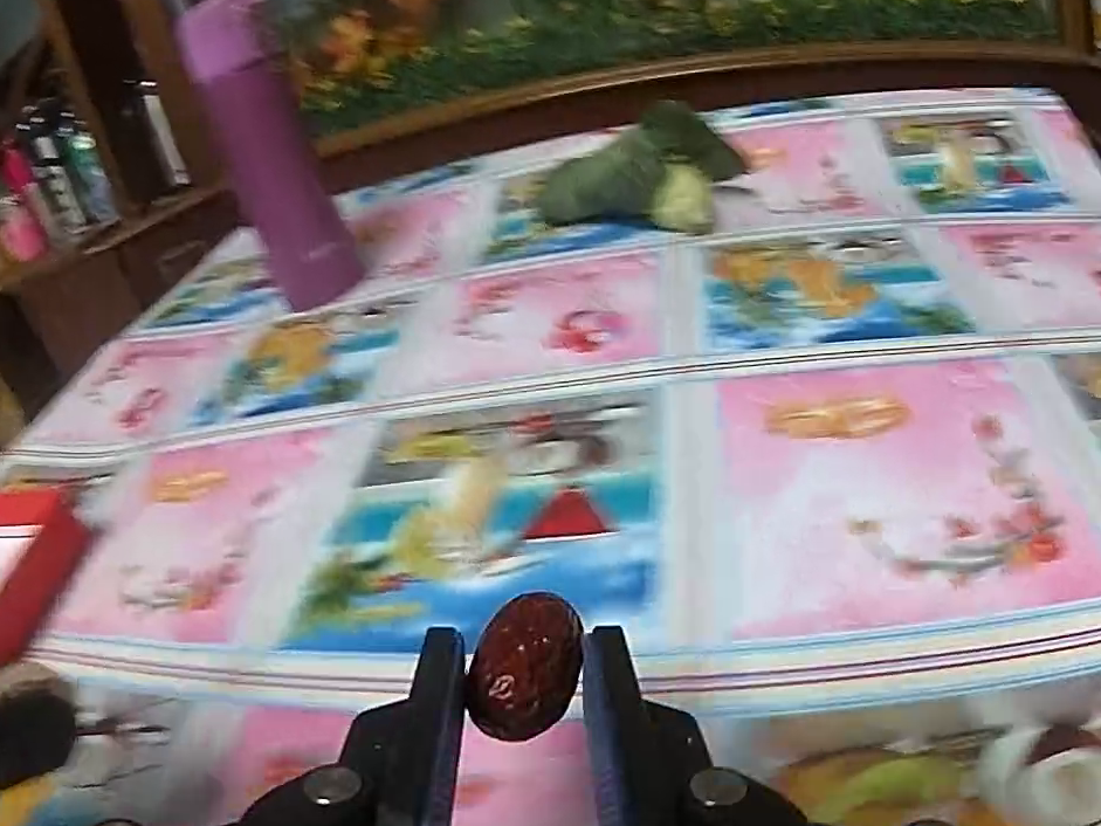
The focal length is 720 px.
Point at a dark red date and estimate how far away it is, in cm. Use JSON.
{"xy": [524, 680], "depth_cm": 11.6}
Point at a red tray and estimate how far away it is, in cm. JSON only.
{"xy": [60, 549], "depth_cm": 29.0}
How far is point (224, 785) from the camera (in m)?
0.186
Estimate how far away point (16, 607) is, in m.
0.257
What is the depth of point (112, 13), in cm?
127.7
